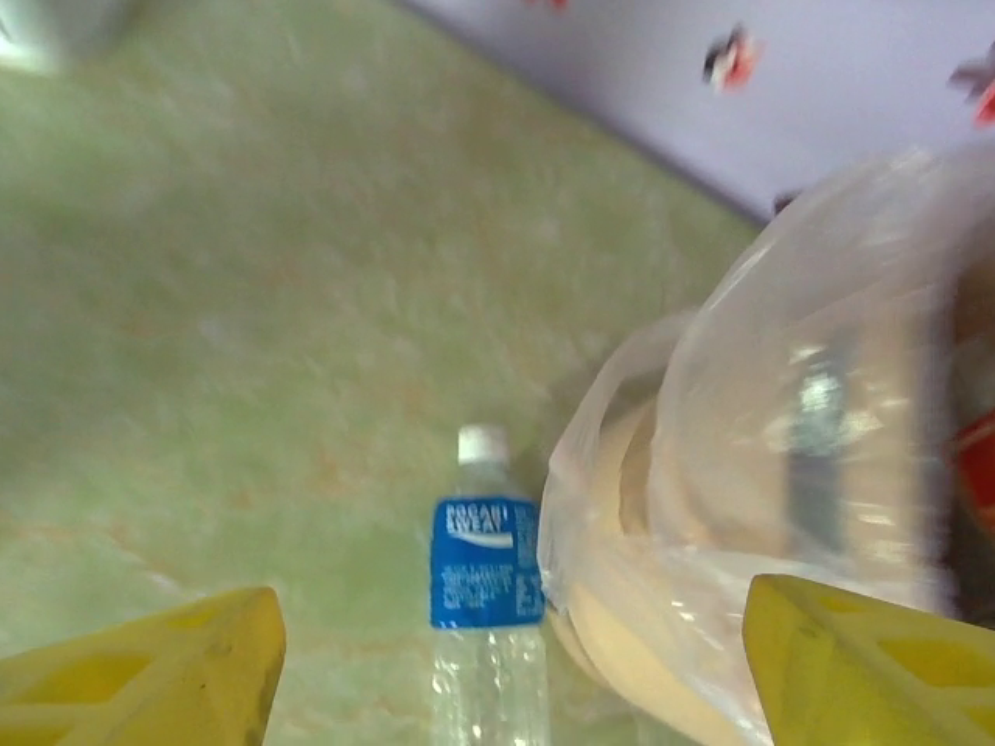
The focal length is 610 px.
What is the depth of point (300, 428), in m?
0.372
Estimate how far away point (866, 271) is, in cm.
17.0
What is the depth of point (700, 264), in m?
0.505
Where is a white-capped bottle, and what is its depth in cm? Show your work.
Position in the image: (488, 676)
Endpoints: (430, 586), (539, 584)
Apparent size = √((539 − 430)² + (586 − 584)²) = 109 px
Physical size ≈ 5.9 cm
Distance from the camera = focal length × physical size ÷ apparent size = 610 × 5.9 ÷ 109 = 33.0 cm
